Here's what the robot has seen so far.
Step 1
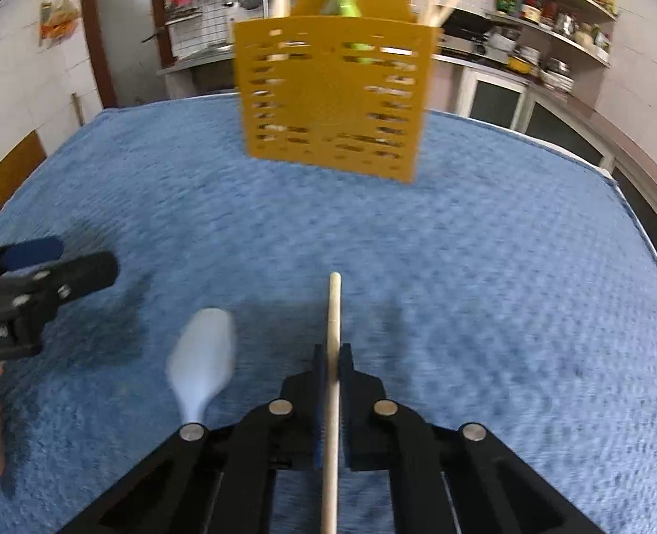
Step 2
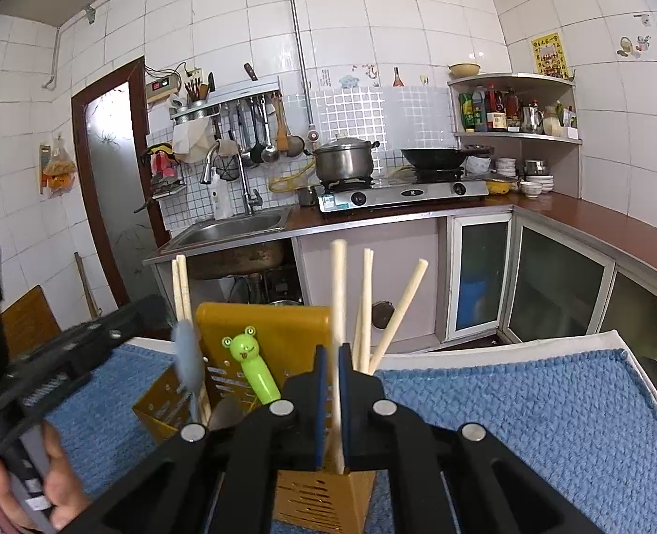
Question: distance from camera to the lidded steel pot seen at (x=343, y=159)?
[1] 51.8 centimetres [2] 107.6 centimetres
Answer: 2

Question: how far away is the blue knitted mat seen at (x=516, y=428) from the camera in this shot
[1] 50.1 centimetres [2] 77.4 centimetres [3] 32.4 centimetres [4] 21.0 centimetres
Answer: 4

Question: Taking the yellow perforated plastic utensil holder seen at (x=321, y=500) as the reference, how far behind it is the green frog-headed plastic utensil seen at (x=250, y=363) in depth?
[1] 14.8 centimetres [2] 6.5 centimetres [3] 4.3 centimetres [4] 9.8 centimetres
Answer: 3

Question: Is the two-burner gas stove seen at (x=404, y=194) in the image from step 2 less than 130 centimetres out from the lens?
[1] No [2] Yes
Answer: 2

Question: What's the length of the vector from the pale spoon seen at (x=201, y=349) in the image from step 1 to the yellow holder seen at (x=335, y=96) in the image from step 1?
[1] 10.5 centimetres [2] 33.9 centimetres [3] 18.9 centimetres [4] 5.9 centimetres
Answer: 3

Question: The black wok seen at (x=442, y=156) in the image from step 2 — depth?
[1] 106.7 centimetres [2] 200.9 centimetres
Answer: 1

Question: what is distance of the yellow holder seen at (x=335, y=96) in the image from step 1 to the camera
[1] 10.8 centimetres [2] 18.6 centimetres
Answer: 2

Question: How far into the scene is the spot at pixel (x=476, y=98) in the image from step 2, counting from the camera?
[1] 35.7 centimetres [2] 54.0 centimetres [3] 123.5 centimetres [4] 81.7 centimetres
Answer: 3

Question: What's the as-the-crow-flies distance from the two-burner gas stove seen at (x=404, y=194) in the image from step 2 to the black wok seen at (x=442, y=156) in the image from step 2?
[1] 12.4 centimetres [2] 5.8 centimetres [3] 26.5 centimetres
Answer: 3

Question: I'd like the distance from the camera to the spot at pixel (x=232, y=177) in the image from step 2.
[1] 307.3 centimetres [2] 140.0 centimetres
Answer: 2

